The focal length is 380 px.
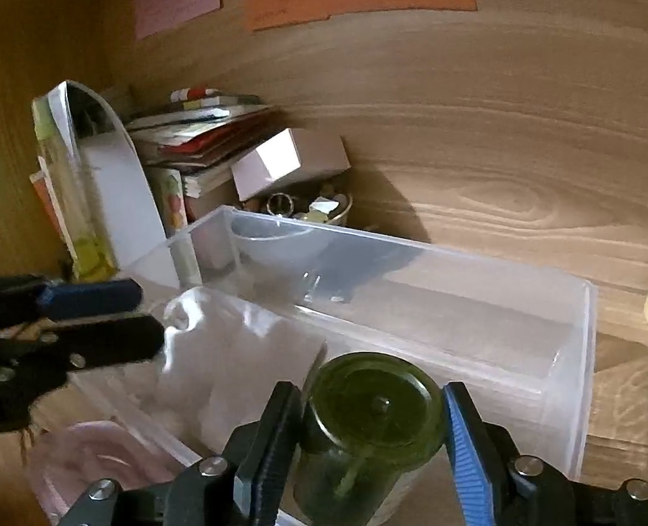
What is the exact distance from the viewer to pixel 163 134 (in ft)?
0.93

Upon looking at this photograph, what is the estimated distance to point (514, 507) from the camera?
0.06 metres

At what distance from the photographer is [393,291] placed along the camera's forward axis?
0.765 ft

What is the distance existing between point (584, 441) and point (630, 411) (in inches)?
4.83

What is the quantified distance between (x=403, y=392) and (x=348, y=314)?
0.535 ft

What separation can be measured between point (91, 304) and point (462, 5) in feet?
0.99

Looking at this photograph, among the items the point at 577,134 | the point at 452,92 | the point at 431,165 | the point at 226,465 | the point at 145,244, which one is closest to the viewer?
the point at 226,465

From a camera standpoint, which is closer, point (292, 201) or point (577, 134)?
point (577, 134)

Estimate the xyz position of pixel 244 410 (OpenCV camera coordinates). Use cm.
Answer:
(-3.9, 6.9, 17.0)

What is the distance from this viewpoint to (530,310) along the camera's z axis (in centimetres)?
18.1

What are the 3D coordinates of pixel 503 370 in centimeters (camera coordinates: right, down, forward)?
(11.0, 6.5, 21.1)

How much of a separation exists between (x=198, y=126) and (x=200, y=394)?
21.2 centimetres

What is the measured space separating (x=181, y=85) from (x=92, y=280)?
23.9 cm

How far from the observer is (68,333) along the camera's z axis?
0.12 meters

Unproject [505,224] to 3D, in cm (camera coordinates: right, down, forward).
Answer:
(14.8, -3.4, 29.0)

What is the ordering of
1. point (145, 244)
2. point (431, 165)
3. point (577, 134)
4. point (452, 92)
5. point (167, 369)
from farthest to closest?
point (145, 244) > point (431, 165) > point (452, 92) > point (577, 134) > point (167, 369)

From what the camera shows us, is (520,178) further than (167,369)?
Yes

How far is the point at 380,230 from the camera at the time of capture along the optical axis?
356mm

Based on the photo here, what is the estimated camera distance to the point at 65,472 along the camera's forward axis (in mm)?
133

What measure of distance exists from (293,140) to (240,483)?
0.817 feet

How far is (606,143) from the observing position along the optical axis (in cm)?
21.3

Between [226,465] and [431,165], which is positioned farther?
[431,165]

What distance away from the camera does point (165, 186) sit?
12.28 inches
